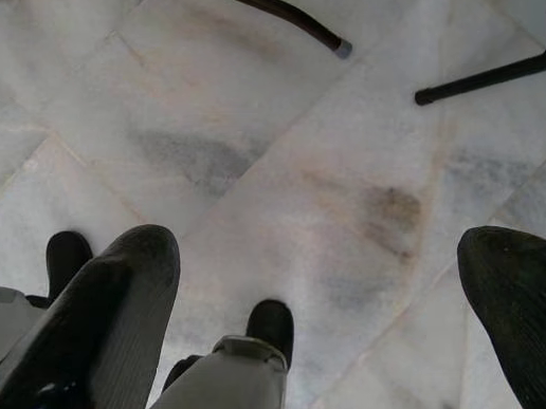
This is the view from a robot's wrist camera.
Q: Tell me how far into the scene the spot at (139, 10) sits, measured from the camera. In centimetres, please.
A: 70.1
Q: Let me know the depth of the spot at (296, 86). In centimetres, please.
A: 68.4
Q: Can you tell how far the spot at (25, 182) is from the camera, in centimetres?
A: 67.3
